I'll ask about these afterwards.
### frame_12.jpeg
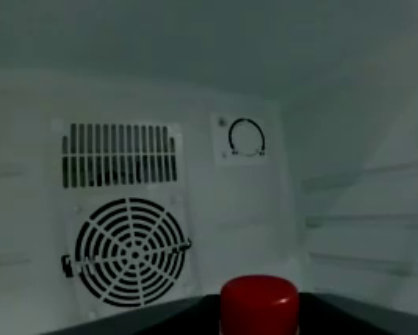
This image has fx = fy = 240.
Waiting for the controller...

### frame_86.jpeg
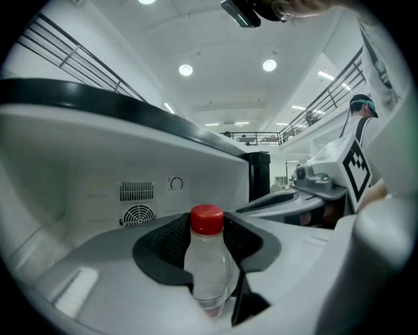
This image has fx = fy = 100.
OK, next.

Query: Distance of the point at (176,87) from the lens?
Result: 4.361 m
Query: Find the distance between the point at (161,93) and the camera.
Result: 3.915 m
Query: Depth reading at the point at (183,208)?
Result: 0.319 m
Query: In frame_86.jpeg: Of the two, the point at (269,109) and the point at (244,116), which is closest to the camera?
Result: The point at (269,109)
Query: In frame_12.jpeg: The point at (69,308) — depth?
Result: 0.154 m
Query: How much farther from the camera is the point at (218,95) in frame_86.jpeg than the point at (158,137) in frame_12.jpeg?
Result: 4.838 m
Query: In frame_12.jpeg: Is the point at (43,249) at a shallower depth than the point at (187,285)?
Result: Yes
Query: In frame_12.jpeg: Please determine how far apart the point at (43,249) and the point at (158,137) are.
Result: 0.126 m
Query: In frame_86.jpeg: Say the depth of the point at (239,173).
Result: 0.244 m
